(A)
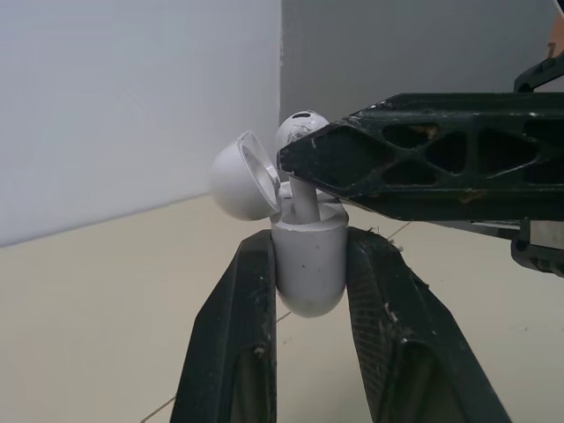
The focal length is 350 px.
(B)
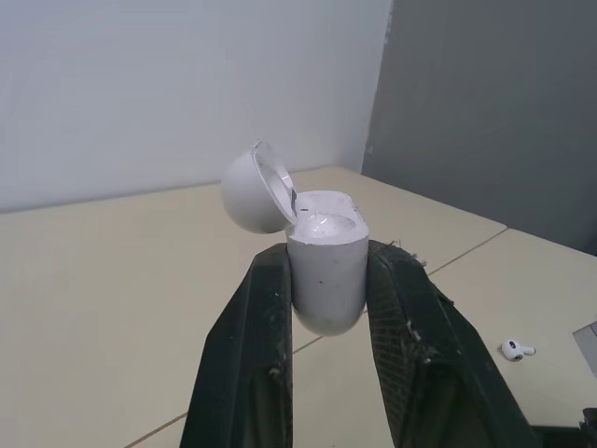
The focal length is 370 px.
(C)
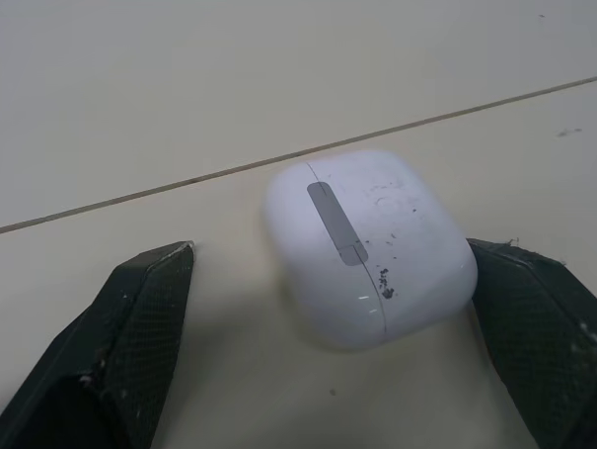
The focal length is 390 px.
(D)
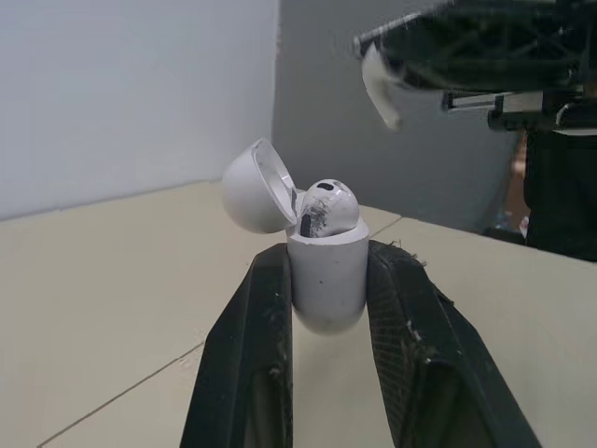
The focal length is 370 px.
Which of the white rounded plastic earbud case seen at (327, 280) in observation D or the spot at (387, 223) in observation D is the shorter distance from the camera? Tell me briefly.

Should be the white rounded plastic earbud case seen at (327, 280) in observation D.

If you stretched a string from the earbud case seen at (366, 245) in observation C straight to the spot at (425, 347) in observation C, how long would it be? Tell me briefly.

The distance is about 3.1cm.

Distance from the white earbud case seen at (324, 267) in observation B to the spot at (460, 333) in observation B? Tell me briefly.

Somewhere around 2.9cm.

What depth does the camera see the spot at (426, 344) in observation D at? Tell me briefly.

Looks like 6.0cm.

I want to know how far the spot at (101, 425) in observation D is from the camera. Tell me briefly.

The depth is 22.0cm.

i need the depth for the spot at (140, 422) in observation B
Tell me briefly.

Maybe 22.3cm.

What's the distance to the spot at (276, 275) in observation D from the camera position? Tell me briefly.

Somewhere near 7.7cm.

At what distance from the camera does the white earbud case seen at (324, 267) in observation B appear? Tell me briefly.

8.0cm, roughly.

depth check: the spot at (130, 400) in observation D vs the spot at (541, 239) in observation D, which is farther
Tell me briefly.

That's the spot at (541, 239) in observation D.

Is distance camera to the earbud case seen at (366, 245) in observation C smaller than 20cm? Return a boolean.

true

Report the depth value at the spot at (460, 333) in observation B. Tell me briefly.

Roughly 6.4cm from the viewpoint.

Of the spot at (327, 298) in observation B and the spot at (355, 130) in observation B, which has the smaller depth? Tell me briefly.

The spot at (327, 298) in observation B is in front.

